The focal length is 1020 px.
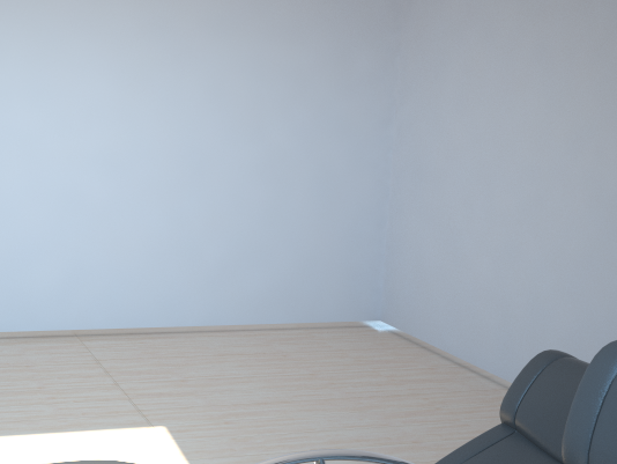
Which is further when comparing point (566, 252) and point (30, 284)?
point (30, 284)

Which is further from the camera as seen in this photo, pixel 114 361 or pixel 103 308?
pixel 103 308

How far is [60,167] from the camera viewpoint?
6.61m

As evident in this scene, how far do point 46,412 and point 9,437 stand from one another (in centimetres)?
42

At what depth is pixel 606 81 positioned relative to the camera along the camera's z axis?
5.55m

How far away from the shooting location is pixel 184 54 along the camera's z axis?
6.85 meters

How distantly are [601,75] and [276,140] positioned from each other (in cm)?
242

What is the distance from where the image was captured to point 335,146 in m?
7.41

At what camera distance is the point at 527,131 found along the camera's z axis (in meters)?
6.16

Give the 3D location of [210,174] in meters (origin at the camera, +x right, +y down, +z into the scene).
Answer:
(-0.68, -0.40, 7.05)

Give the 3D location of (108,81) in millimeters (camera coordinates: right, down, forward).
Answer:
(-1319, -990, 6658)

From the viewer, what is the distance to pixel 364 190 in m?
7.56

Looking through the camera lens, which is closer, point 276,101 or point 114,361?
point 114,361

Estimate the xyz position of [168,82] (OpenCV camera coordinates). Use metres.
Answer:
(-0.94, -1.00, 6.83)

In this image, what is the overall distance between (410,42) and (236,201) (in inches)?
66.5

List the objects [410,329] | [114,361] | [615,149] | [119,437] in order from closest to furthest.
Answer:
[119,437], [615,149], [114,361], [410,329]

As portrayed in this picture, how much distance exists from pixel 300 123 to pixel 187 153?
0.86 meters

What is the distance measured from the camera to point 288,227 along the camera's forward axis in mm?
7353

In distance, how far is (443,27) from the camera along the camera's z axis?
6989mm

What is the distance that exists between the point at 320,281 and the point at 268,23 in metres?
1.89

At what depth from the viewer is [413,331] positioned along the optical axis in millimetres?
7340

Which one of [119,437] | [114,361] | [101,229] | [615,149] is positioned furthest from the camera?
[101,229]

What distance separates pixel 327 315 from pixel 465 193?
1.48 meters
